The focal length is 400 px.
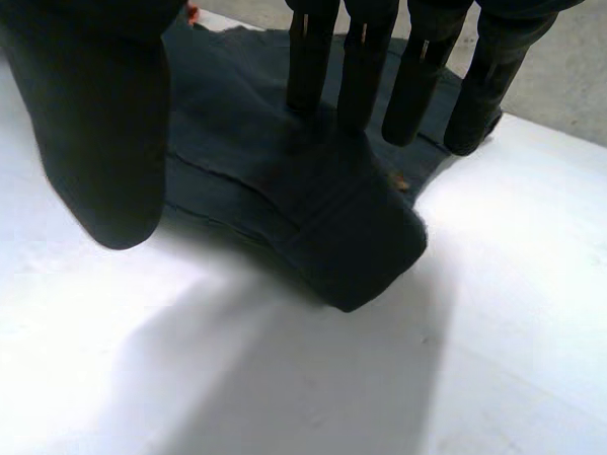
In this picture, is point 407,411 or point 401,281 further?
point 401,281

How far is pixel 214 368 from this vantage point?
141 mm

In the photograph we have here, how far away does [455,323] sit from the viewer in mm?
184

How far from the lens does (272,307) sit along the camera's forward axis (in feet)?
0.553

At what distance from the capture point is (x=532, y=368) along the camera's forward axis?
6.77 inches

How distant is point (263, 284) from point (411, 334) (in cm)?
6.8

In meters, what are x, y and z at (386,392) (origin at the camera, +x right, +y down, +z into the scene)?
(0.030, 0.061, 0.147)

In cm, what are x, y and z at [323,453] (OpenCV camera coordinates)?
(0.6, 7.1, 12.5)

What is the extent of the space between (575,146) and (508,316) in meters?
0.441

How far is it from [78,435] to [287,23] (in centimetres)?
72.6

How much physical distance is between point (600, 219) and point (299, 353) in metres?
0.299

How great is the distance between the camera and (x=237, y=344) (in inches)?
5.93

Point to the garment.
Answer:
(316,215)

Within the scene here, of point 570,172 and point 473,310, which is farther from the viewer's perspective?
point 570,172

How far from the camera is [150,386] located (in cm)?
13.1

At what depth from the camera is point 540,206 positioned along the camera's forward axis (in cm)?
31.6

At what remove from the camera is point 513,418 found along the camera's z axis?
0.491ft

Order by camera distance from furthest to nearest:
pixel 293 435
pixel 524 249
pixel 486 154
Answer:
pixel 486 154
pixel 524 249
pixel 293 435
